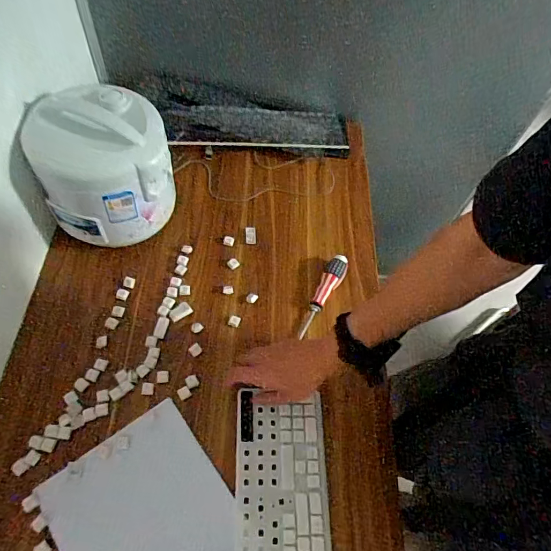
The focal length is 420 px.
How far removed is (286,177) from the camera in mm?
947

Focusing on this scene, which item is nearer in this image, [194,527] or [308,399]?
[194,527]

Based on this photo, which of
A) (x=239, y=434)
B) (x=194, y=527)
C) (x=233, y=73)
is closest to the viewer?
(x=194, y=527)

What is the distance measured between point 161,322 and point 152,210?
7.53 inches

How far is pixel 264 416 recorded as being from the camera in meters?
0.63

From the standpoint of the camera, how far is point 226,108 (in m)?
0.95

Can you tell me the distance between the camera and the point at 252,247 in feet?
2.67

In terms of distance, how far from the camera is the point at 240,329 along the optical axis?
70.3 cm

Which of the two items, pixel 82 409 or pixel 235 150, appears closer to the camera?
pixel 82 409

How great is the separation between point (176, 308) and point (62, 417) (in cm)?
23.2

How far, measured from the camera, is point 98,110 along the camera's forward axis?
642 millimetres

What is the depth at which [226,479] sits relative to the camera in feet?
1.92

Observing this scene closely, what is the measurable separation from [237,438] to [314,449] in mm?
115

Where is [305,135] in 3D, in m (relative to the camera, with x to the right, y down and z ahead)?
(0.068, -0.319, 0.956)

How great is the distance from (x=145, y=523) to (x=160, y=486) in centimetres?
4.5

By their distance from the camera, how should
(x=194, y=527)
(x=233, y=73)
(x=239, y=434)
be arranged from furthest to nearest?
(x=233, y=73)
(x=239, y=434)
(x=194, y=527)

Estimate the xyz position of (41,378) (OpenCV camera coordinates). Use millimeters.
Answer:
(-358, 157, 642)

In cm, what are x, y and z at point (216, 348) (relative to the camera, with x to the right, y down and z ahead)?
(-9.6, 11.8, 68.4)

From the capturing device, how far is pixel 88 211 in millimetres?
658

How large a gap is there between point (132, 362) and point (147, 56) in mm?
619

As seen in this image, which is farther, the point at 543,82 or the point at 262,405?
the point at 543,82

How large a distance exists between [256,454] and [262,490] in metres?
0.05

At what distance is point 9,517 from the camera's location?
1.787ft
